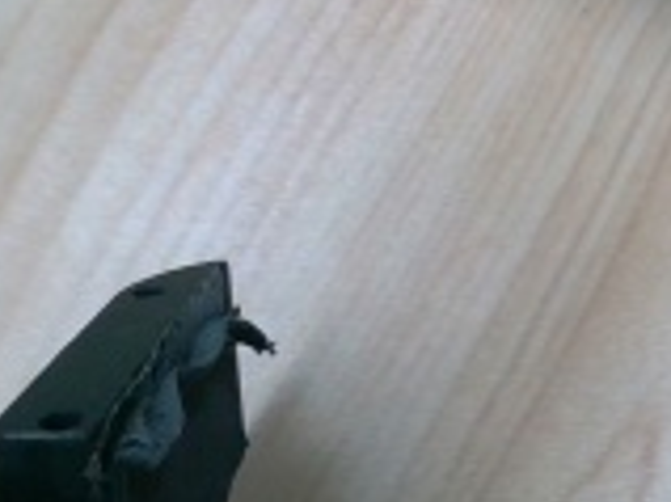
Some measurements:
- The spot at <601, 343> — depth?
1: 72 millimetres
2: 106 millimetres
- 2
- How far back from the lens is the spot at <339, 99>?
1: 129 millimetres
2: 230 millimetres
3: 410 millimetres
- 1
- Guess how far the spot at <381, 153> is from the lens.
1: 124 millimetres
2: 191 millimetres
- 1
- I'd like the distance from the camera to the spot at <297, 423>.
1: 107 millimetres
2: 204 millimetres
- 1
- the depth at the spot at <394, 440>?
1: 206 millimetres
2: 104 millimetres
- 2
- How far would I have to move to get from the spot at <297, 423> to the spot at <445, 200> in a straight line?
1: 35 millimetres
2: 22 millimetres
3: 87 millimetres
4: 55 millimetres
- 1
- How far from the camera would you say the spot at <369, 301> is?
1: 69 millimetres
2: 113 millimetres
- 2
- How far apart, point to point, are the spot at <394, 440> and the spot at <601, 343> in millimetres?
- 27 millimetres.
